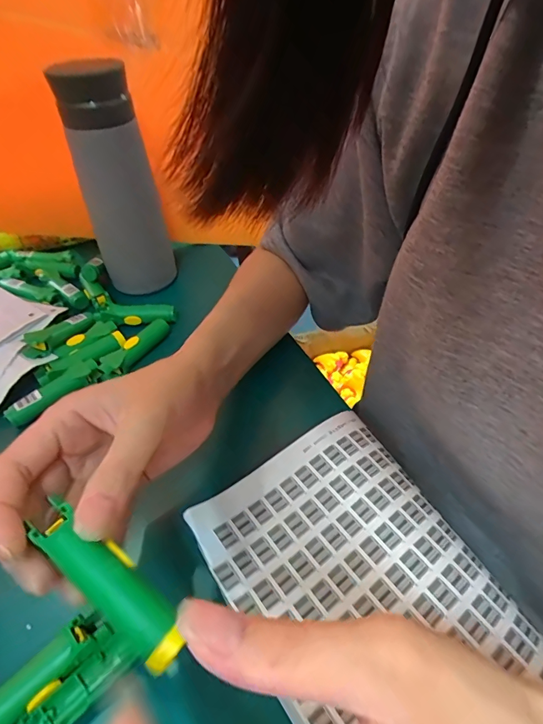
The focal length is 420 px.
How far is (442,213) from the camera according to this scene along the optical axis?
0.675 ft

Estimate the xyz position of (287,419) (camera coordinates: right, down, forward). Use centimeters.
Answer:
(1.5, 5.4, 38.8)

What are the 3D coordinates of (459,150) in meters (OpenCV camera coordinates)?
(0.086, -0.096, 0.189)

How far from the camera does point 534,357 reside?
7.95 inches

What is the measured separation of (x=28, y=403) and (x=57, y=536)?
0.671ft

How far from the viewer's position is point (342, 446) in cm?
29.7

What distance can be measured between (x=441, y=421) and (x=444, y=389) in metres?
0.031

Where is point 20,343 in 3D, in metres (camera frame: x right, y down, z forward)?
(-0.218, -0.016, 0.362)

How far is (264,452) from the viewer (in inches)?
14.93

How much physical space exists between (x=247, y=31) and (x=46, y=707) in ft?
0.973

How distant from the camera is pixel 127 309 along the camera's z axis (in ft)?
1.380

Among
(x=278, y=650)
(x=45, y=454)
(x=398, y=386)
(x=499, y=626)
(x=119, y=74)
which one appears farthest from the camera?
(x=119, y=74)

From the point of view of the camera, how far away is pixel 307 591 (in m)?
0.233

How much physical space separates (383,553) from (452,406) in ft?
0.314

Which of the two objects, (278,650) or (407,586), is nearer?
(278,650)

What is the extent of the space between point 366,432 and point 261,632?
206mm

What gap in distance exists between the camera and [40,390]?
0.343 m

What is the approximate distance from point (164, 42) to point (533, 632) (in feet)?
1.791

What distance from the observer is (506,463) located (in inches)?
8.95

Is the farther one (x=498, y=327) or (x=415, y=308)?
(x=415, y=308)

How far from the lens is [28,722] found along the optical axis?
7.94 inches

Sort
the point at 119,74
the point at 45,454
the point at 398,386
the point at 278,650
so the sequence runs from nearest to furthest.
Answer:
the point at 278,650 < the point at 45,454 < the point at 398,386 < the point at 119,74
